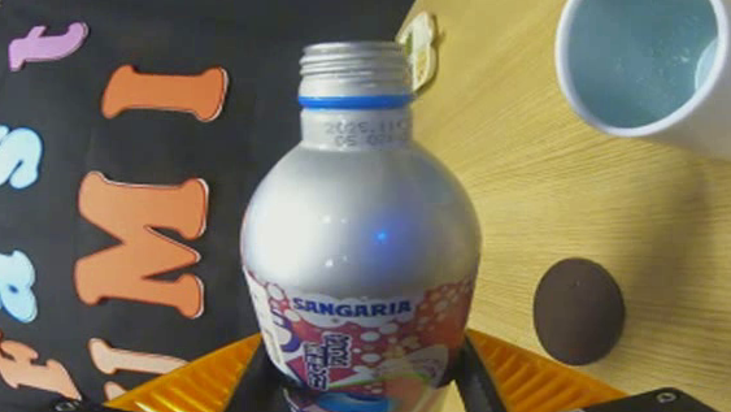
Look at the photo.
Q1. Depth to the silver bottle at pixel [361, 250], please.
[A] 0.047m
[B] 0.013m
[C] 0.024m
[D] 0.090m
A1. [D] 0.090m

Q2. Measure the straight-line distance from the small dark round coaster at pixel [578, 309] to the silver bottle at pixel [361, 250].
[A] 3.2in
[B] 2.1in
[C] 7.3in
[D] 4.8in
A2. [C] 7.3in

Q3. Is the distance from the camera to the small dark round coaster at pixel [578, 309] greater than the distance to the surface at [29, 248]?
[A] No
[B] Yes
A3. [A] No

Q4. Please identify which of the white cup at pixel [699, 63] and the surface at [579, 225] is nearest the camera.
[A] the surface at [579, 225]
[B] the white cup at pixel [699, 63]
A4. [B] the white cup at pixel [699, 63]

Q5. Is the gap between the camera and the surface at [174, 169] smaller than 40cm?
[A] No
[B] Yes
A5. [A] No

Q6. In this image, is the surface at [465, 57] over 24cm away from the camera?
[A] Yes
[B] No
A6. [A] Yes

